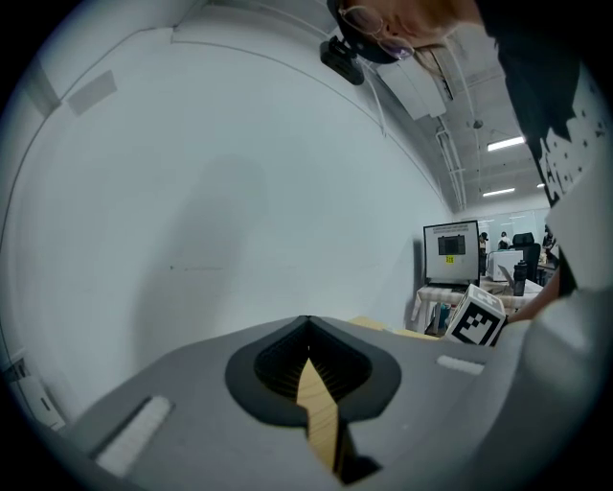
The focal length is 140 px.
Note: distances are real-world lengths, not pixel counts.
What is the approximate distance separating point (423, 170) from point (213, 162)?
8.195 feet

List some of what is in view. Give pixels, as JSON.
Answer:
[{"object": "monitor", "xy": [451, 254]}]

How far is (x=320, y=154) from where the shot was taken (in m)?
0.571

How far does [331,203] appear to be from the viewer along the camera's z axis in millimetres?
583

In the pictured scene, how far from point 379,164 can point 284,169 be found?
738 mm

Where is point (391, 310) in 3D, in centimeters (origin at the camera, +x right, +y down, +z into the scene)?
(55.1, 41.9, 80.2)

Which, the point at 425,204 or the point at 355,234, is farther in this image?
the point at 425,204

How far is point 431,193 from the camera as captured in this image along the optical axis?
169.8 cm

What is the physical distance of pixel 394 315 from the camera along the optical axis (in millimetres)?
826

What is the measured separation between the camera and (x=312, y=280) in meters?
0.512

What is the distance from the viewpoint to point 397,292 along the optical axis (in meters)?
0.844

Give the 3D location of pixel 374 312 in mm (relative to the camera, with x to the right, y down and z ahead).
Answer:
(379, 366, 702)

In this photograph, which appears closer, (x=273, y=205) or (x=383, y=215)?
(x=273, y=205)

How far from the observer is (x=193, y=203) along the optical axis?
0.329m

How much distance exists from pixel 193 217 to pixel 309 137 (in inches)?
21.88

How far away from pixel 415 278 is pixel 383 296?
566 mm

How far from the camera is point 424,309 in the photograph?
2.681 feet

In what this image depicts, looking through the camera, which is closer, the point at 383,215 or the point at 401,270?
the point at 383,215
